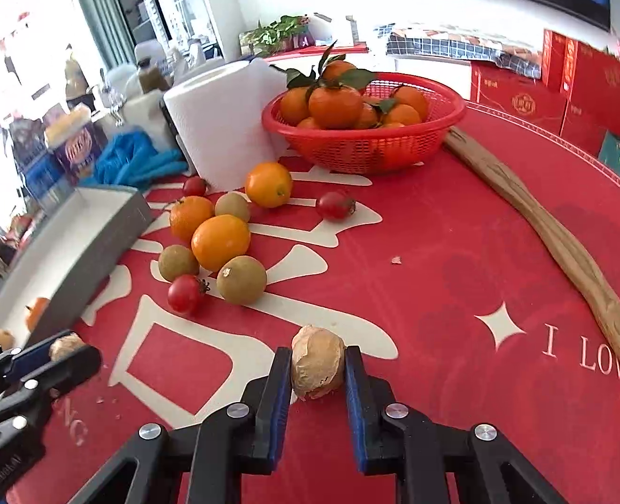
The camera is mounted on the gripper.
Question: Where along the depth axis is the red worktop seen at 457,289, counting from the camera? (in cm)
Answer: 13

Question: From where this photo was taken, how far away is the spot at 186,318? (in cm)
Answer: 15

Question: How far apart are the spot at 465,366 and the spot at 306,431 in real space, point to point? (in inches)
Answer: 3

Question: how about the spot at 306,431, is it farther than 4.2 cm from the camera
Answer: yep

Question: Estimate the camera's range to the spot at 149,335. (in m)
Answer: 0.14

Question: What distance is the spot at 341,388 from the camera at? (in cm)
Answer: 11

